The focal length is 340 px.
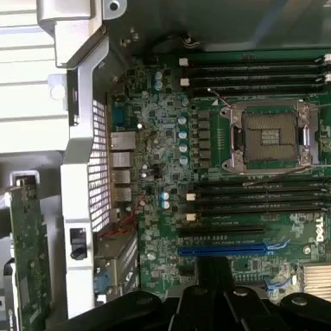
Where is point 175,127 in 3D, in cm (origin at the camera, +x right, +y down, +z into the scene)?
(1.1, -4.0, 35.5)

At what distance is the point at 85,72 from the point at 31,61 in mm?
194

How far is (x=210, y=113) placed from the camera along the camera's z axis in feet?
1.154

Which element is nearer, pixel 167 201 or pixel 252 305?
pixel 252 305

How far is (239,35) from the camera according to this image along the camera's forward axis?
1.018 feet

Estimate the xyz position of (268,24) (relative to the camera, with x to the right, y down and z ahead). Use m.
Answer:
(0.088, -0.121, 0.286)

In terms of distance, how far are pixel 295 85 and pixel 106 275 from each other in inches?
10.20

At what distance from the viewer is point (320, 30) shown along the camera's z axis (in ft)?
0.974

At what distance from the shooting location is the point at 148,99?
0.357 metres

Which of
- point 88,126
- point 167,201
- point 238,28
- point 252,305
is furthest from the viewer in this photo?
point 167,201

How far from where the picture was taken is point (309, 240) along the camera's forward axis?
34.9 cm

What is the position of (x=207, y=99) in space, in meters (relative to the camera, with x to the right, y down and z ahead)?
(0.044, -0.068, 0.352)

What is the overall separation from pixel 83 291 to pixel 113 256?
0.050 metres

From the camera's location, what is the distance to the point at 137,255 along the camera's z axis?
0.349m

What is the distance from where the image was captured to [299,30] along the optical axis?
297 mm

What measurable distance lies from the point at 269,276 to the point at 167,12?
274 mm

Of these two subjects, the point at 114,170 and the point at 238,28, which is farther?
the point at 114,170

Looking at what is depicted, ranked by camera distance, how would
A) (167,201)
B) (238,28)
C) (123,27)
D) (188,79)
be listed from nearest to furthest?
(123,27) < (238,28) < (188,79) < (167,201)

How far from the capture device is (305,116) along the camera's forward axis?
0.342 meters

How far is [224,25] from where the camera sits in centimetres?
28.9

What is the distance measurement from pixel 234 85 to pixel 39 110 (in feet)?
0.709

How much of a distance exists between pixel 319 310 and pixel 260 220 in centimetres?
26.4

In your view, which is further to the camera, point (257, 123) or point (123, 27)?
point (257, 123)
